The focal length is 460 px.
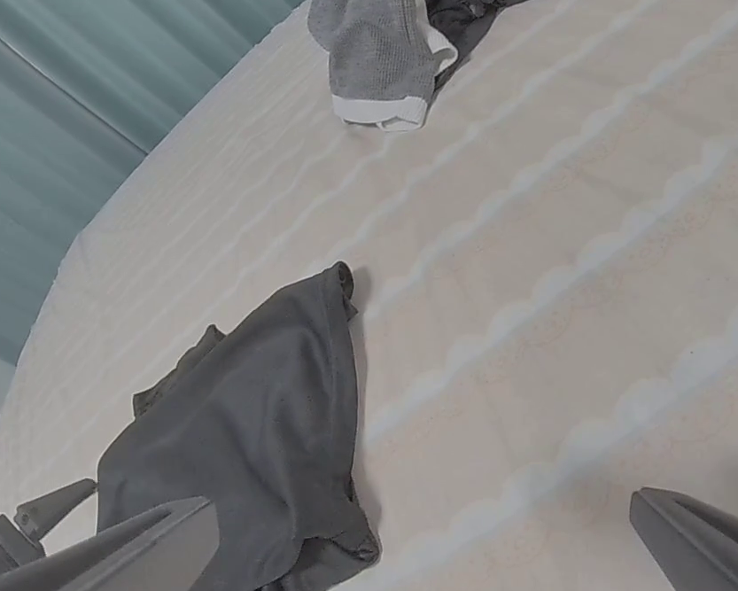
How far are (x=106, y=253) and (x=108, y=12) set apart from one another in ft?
3.150

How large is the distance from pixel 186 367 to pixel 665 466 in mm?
357

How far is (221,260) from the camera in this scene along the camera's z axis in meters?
0.503

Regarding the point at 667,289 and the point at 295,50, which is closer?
the point at 667,289

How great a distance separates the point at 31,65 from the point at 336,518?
6.280 feet

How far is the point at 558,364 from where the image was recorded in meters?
0.195

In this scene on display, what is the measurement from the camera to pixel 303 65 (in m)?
0.727

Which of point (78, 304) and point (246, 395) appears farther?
point (78, 304)

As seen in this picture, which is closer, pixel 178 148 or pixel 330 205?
pixel 330 205

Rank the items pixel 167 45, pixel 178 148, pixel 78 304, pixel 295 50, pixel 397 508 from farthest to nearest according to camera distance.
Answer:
1. pixel 167 45
2. pixel 178 148
3. pixel 78 304
4. pixel 295 50
5. pixel 397 508

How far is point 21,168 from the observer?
5.307ft

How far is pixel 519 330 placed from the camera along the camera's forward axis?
0.217m

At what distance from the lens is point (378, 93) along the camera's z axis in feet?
1.314

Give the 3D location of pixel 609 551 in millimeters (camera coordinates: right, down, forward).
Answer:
(87, 95, 143)

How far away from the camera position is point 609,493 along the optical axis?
0.153m

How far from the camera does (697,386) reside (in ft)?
0.489

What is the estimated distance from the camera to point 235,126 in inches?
31.10

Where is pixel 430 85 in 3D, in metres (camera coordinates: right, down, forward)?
(0.052, -0.186, 0.381)

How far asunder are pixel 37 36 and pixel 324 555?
1888 mm

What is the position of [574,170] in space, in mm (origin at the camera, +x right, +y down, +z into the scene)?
(118, -72, 242)

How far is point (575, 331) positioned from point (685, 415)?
62 mm

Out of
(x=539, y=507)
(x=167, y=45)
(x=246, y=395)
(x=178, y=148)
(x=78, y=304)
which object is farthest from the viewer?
(x=167, y=45)

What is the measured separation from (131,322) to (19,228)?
5.727 ft
